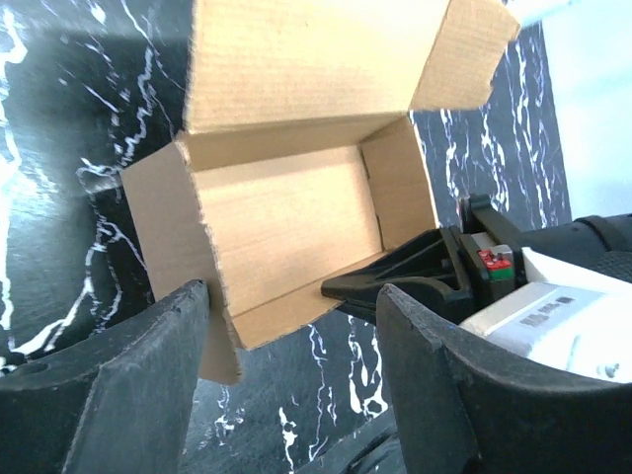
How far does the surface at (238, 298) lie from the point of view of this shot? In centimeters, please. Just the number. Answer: 25.3
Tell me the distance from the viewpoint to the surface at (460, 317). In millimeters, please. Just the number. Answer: 163
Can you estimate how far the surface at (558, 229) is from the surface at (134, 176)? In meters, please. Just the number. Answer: 0.192
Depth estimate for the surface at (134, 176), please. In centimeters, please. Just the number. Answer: 19.7
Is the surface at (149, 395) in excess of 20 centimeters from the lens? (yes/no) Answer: no
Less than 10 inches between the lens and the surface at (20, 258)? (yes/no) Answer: yes
